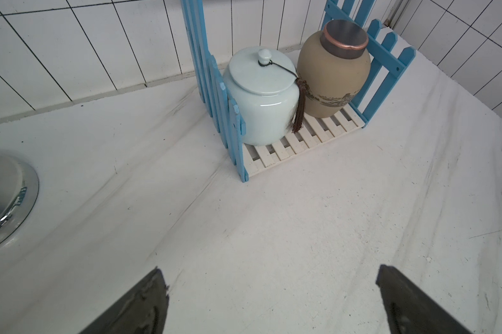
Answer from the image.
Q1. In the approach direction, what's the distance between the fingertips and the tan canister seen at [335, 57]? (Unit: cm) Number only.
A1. 30

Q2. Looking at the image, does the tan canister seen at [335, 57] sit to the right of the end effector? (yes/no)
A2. yes

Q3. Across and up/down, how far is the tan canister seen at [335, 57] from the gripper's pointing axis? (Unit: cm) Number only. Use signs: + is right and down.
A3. 11, -6

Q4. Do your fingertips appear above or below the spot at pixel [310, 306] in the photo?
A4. above

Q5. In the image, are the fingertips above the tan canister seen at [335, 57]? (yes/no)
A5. no

